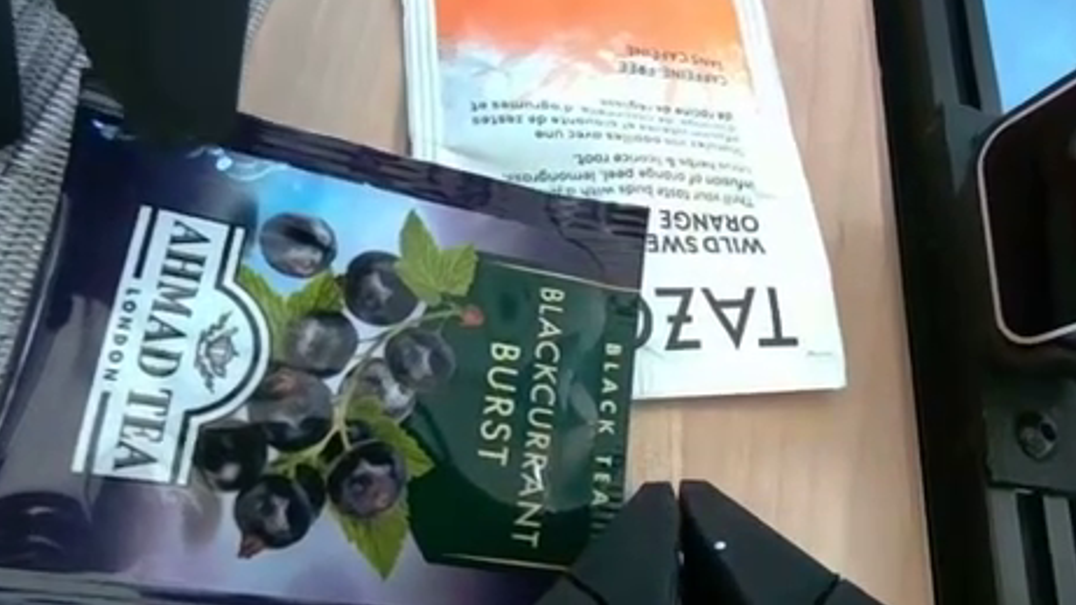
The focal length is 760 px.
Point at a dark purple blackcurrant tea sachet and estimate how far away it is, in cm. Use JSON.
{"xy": [232, 468], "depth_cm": 10.1}
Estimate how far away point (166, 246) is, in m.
0.106
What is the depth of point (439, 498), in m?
0.109
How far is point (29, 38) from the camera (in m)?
0.106
